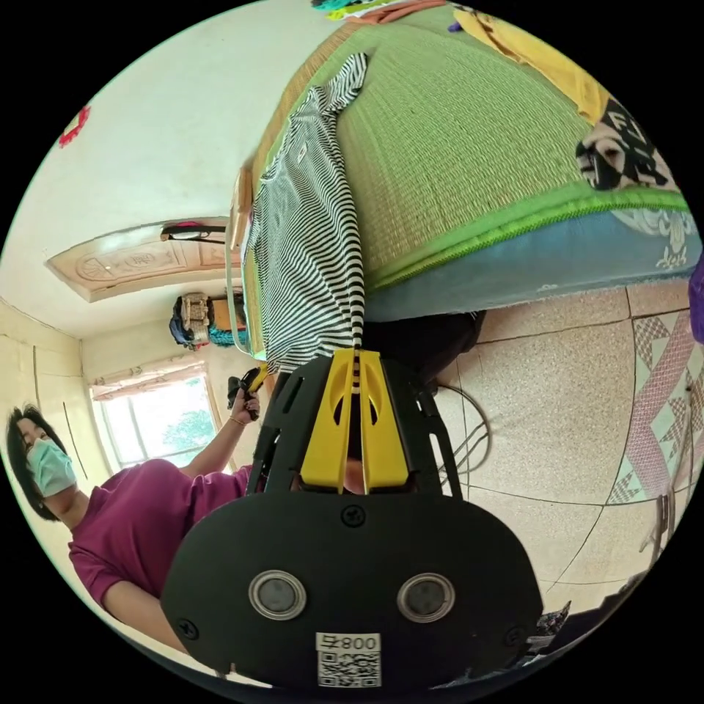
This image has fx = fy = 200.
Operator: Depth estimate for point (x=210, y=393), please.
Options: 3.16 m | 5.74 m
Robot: 3.16 m
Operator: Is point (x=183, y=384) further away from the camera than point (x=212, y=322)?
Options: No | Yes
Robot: Yes
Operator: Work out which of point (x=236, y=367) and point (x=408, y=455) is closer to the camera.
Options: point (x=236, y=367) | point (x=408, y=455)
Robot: point (x=408, y=455)
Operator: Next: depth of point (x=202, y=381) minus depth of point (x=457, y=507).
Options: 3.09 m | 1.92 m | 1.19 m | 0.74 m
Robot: 3.09 m
